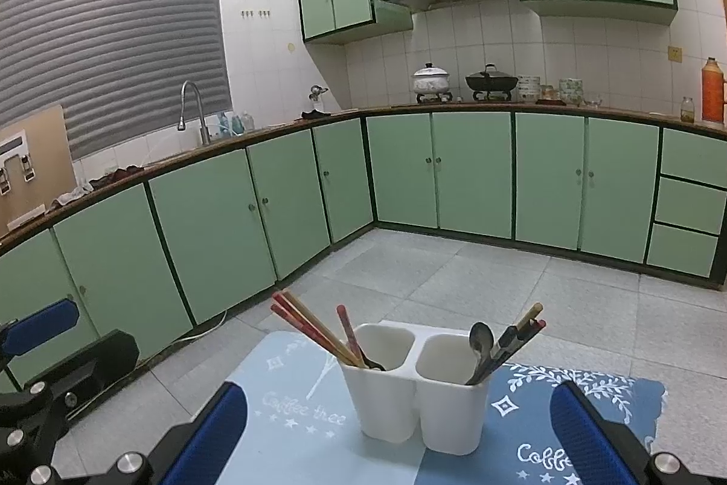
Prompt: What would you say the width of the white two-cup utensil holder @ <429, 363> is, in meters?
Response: 0.142 m

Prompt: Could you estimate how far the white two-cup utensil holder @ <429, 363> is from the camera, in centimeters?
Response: 36.9 cm

